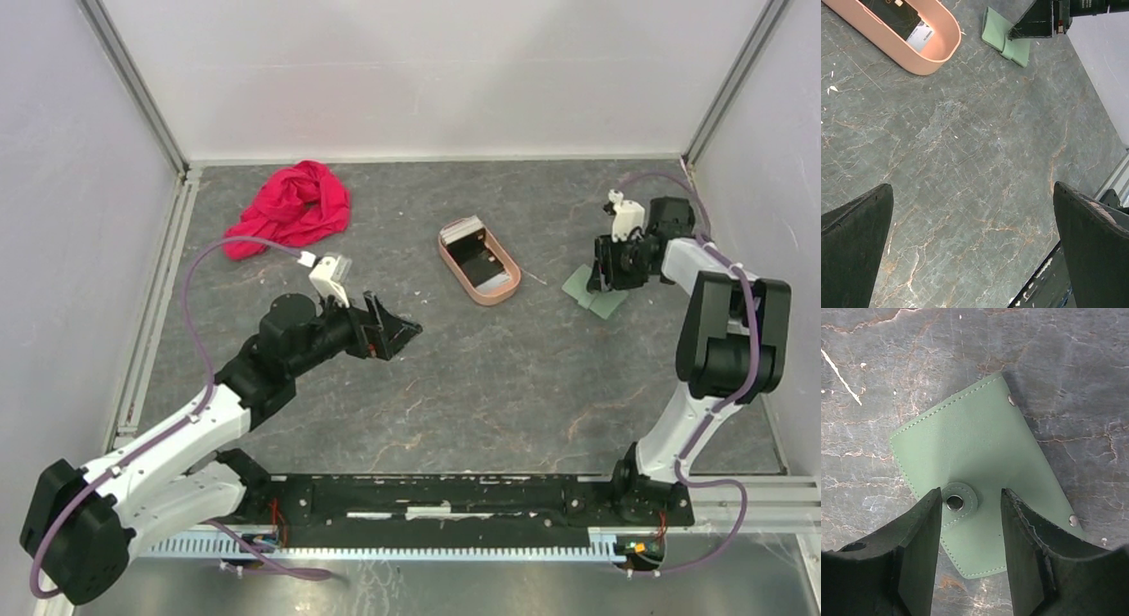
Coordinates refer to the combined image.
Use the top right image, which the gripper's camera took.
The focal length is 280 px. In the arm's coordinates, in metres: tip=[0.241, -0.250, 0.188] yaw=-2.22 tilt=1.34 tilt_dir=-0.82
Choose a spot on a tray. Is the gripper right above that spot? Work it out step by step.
Tray: pixel (940, 50)
Where the gripper would land: (873, 228)
Error right in the picture: about 0.055 m
Error up in the picture: about 0.252 m
Picture right, in the arm's axes = (cos(yaw), sin(yaw)) = (cos(-2.22), sin(-2.22)) = (-0.605, -0.797)
Picture up, in the arm's axes = (-sin(yaw), cos(yaw)) = (0.797, -0.605)
Move = error right * picture right + error up * picture up = 0.055 * (-0.605, -0.797) + 0.252 * (0.797, -0.605) = (0.168, -0.196) m
Goal = tip + move = (0.241, -0.250) + (0.168, -0.196) = (0.409, -0.446) m
Distance to move = sqrt(0.168^2 + (-0.196)^2) = 0.258 m
Lined up (within 0.02 m)? 0.258 >= 0.02, so no
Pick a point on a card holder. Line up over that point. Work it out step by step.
Card holder: pixel (1006, 35)
Where the gripper would land: (873, 228)
Error right in the picture: about 0.181 m
Error up in the picture: about 0.349 m
Picture right, in the arm's axes = (cos(yaw), sin(yaw)) = (cos(-2.22), sin(-2.22)) = (-0.605, -0.797)
Picture up, in the arm's axes = (-sin(yaw), cos(yaw)) = (0.797, -0.605)
Move = error right * picture right + error up * picture up = 0.181 * (-0.605, -0.797) + 0.349 * (0.797, -0.605) = (0.169, -0.355) m
Goal = tip + move = (0.241, -0.250) + (0.169, -0.355) = (0.410, -0.605) m
Distance to move = sqrt(0.169^2 + (-0.355)^2) = 0.393 m
Already lined up (within 0.02 m)? 0.393 >= 0.02, so no
